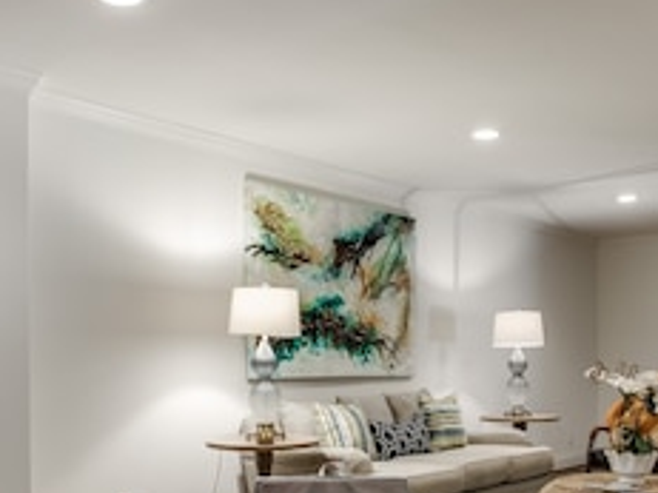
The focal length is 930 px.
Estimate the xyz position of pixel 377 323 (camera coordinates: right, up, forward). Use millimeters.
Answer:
(377, -609, 7161)

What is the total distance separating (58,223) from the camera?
16.6ft

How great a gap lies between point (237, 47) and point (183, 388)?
7.38 ft

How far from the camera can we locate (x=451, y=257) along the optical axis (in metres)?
8.17

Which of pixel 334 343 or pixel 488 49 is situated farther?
pixel 334 343

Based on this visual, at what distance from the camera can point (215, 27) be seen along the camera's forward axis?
13.3ft

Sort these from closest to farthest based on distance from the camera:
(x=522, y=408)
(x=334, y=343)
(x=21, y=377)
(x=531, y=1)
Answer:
(x=531, y=1), (x=21, y=377), (x=334, y=343), (x=522, y=408)

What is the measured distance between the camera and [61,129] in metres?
5.17

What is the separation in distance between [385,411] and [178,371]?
1806 mm

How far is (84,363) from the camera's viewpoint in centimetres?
509

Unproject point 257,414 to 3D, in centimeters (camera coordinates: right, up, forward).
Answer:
(-46, -110, 596)

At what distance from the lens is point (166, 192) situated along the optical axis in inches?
224

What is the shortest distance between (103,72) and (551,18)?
7.05ft

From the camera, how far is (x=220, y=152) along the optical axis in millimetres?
6076

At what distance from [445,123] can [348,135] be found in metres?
0.63

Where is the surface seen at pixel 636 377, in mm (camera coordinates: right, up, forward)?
(1711, -736, 5109)

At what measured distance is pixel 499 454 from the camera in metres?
6.41

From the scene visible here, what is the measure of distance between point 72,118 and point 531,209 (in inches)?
196

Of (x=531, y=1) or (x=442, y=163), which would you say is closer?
(x=531, y=1)

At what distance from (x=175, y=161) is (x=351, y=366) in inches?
81.8

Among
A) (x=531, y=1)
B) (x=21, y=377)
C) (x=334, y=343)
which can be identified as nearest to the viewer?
(x=531, y=1)

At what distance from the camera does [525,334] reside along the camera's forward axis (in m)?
7.87
